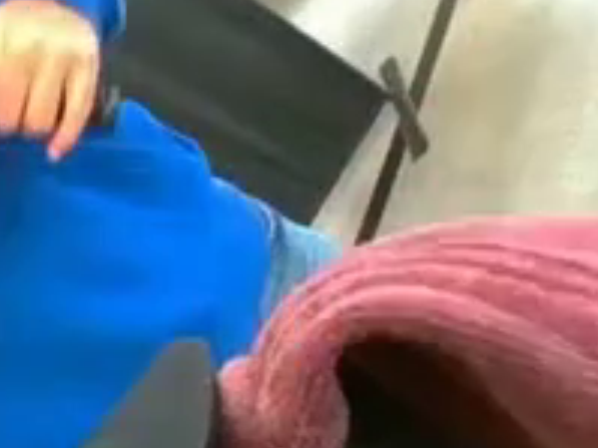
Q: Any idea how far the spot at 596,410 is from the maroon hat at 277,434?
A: 0.026 metres
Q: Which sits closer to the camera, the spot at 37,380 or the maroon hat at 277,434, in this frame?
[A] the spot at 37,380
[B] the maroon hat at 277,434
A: [B] the maroon hat at 277,434
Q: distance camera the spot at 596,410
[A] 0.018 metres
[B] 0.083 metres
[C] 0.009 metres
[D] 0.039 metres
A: [B] 0.083 metres
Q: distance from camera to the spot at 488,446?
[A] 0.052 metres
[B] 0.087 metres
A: [B] 0.087 metres
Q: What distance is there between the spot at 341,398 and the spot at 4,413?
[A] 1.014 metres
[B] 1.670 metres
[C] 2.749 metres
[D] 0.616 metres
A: [D] 0.616 metres
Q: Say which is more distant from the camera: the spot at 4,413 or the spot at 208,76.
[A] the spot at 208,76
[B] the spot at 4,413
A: [A] the spot at 208,76
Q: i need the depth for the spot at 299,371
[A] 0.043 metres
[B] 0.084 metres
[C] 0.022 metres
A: [B] 0.084 metres
